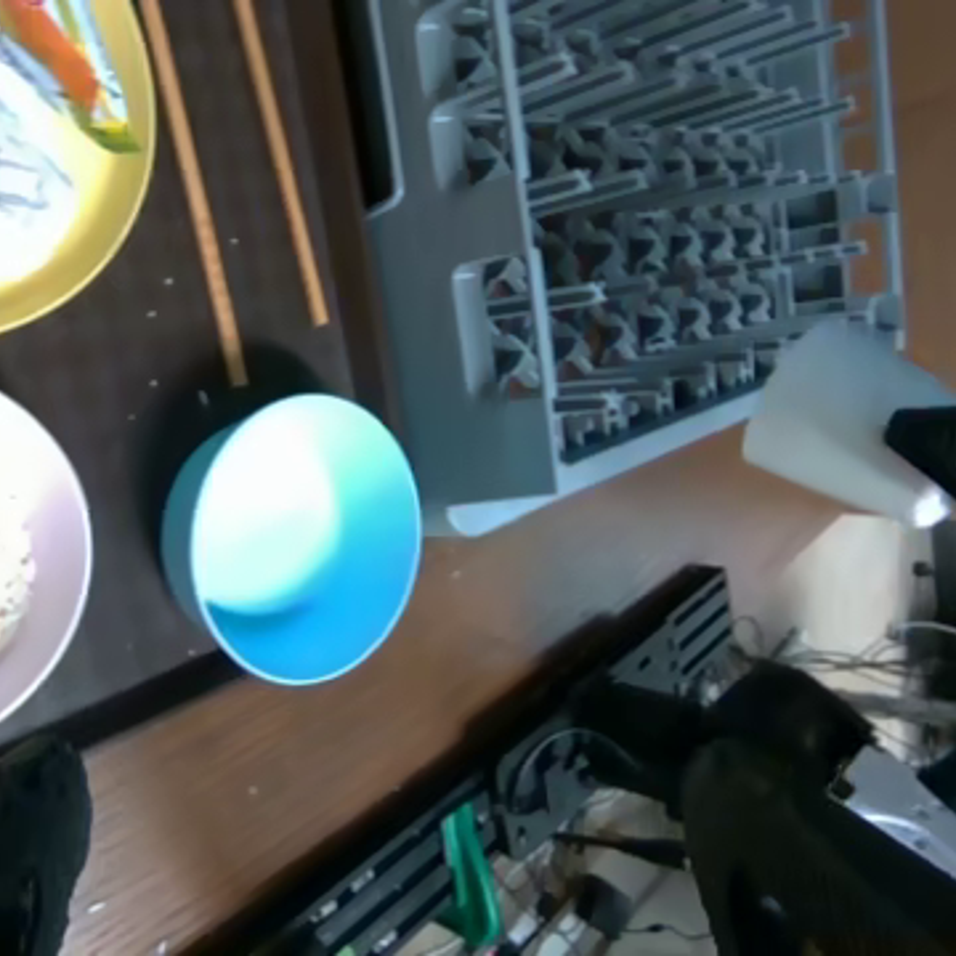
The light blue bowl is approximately 11.4 cm in width.
